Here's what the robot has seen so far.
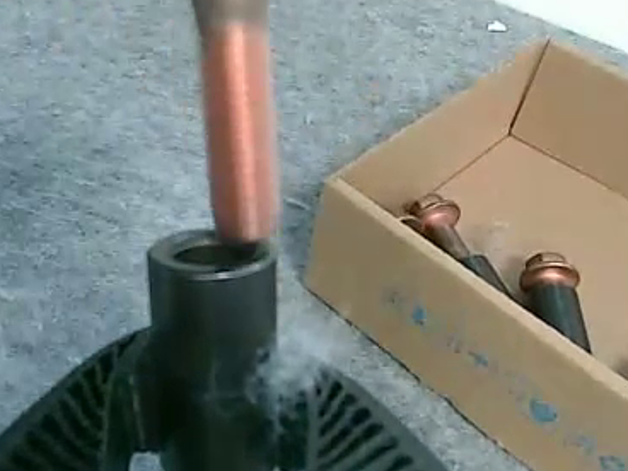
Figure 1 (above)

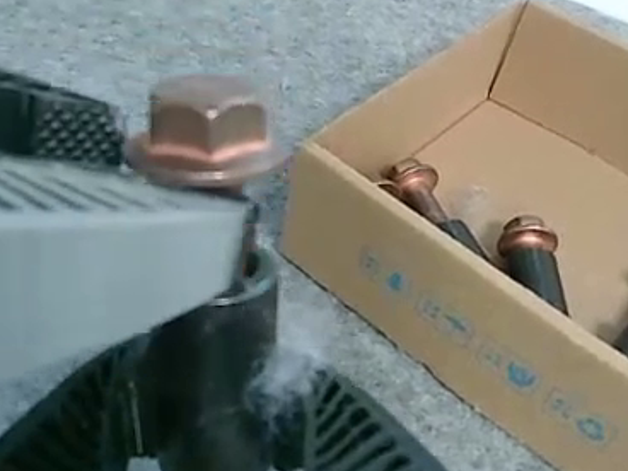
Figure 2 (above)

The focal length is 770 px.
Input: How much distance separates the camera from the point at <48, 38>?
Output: 353mm
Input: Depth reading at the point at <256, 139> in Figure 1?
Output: 100mm
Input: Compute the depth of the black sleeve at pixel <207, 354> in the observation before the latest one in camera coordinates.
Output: 99mm
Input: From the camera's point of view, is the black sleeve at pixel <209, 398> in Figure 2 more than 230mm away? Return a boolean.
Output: false
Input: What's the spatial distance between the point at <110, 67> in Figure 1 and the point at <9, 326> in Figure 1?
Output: 156mm
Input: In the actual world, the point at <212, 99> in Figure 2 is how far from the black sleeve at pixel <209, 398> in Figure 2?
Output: 40mm
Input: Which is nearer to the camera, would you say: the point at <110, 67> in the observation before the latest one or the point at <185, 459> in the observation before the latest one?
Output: the point at <185, 459> in the observation before the latest one
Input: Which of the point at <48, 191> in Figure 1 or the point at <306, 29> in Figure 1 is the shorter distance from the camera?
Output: the point at <48, 191> in Figure 1
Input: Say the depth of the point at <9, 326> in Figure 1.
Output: 249mm
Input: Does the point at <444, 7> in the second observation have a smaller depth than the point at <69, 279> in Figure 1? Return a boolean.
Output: false
